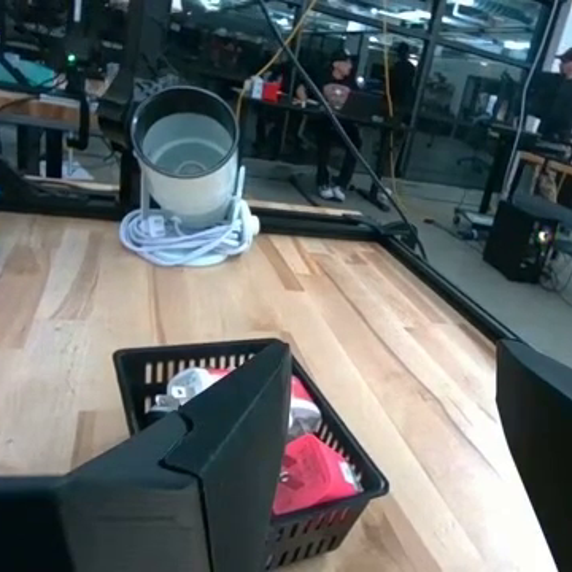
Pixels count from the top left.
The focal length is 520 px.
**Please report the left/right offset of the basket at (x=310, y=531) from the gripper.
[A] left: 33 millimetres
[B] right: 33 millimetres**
[A]

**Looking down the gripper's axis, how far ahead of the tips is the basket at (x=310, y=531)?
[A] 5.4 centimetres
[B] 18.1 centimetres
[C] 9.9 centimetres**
[C]

